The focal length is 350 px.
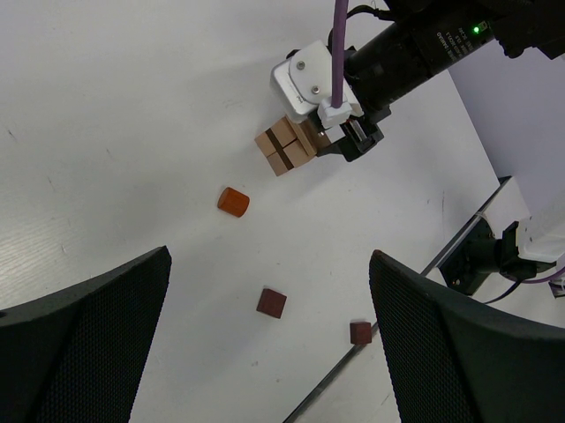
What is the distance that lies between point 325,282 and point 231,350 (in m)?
0.164

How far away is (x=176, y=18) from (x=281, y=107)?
0.589 feet

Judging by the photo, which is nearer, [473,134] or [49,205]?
[49,205]

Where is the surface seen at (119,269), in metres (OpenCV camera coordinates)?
(-0.055, 0.019, 0.117)

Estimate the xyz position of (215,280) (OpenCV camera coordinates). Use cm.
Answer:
(-7.8, 8.0, 41.5)

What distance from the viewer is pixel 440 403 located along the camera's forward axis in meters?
0.081

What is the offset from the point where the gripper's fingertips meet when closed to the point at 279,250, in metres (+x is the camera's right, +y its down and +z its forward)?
(0.003, 0.032, 0.318)

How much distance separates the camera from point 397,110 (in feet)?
2.131

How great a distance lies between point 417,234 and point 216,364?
41.2 cm

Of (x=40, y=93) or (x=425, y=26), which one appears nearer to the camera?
(x=425, y=26)

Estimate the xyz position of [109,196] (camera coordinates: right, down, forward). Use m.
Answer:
(-0.185, -0.018, 0.369)

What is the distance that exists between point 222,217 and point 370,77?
23.7cm

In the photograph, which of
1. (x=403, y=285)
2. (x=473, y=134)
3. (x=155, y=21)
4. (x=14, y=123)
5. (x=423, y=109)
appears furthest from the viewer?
(x=473, y=134)

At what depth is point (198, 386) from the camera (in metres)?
0.384

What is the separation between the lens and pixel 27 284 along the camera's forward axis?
320 millimetres

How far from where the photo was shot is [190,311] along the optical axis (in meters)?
0.393

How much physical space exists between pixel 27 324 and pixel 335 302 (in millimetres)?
464

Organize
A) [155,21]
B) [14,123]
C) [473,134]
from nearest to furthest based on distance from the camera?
[14,123], [155,21], [473,134]

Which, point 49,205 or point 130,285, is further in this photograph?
point 49,205

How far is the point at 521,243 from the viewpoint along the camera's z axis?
54.2cm

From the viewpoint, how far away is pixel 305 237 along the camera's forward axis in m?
0.493

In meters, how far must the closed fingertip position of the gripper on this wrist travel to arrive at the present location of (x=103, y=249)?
0.276

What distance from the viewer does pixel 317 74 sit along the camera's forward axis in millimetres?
244

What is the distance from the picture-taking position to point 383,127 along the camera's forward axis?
62.0 centimetres

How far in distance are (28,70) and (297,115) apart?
11.70 inches

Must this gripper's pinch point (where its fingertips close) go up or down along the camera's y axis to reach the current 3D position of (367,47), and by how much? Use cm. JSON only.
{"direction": "up", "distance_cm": 16.1}

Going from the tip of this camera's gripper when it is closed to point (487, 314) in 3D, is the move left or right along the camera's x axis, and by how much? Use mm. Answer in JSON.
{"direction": "right", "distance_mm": 54}
